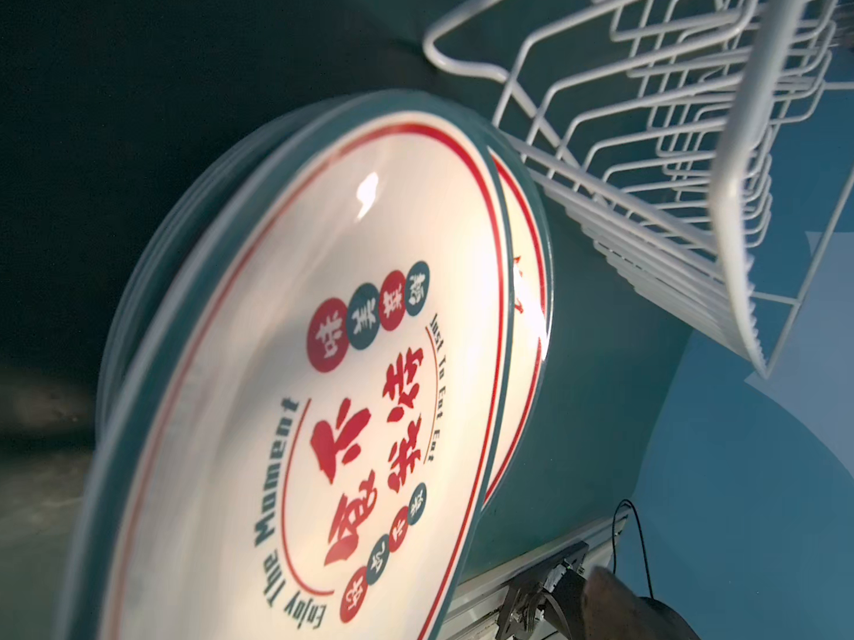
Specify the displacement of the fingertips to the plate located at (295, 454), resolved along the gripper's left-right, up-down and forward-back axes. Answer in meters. Left: 0.033 m, up: 0.004 m and forward: 0.042 m
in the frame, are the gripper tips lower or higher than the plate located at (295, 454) Lower
